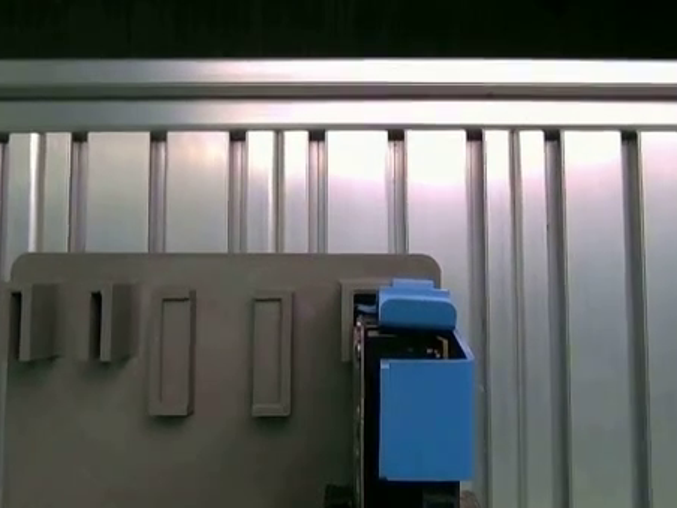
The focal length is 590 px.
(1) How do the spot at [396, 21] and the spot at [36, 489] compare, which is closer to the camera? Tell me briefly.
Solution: The spot at [36, 489] is nearer.
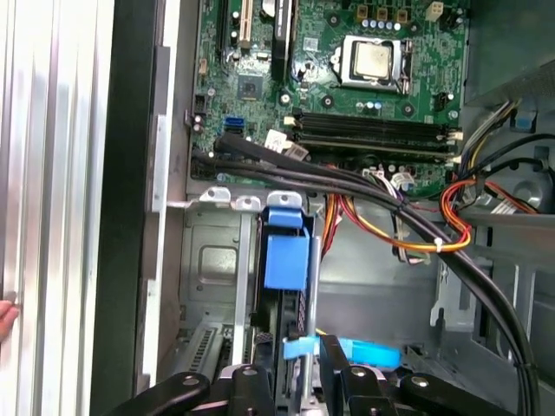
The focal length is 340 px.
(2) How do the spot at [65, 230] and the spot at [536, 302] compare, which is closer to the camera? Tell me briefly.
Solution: The spot at [536, 302] is nearer.
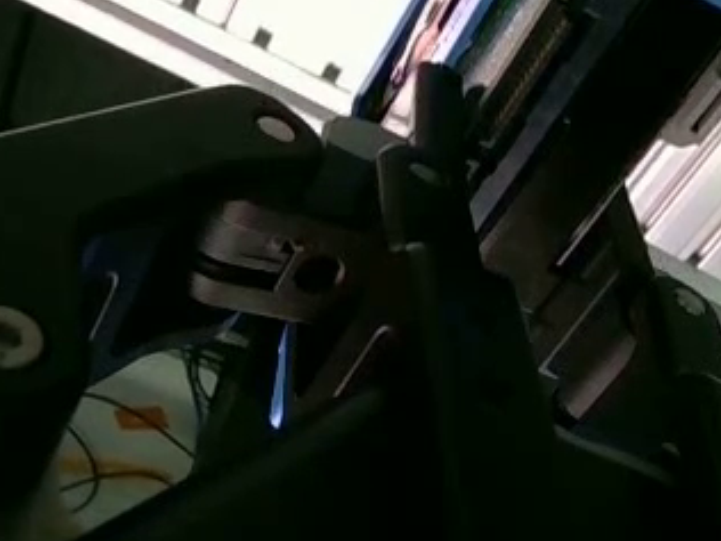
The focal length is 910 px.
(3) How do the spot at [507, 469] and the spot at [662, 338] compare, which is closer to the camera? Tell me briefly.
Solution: The spot at [507, 469] is nearer.
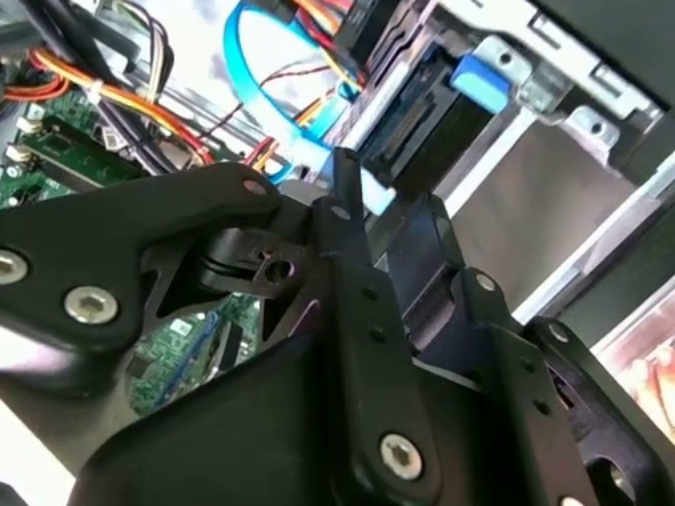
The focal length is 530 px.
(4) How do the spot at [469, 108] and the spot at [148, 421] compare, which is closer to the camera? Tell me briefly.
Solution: The spot at [148, 421] is nearer.
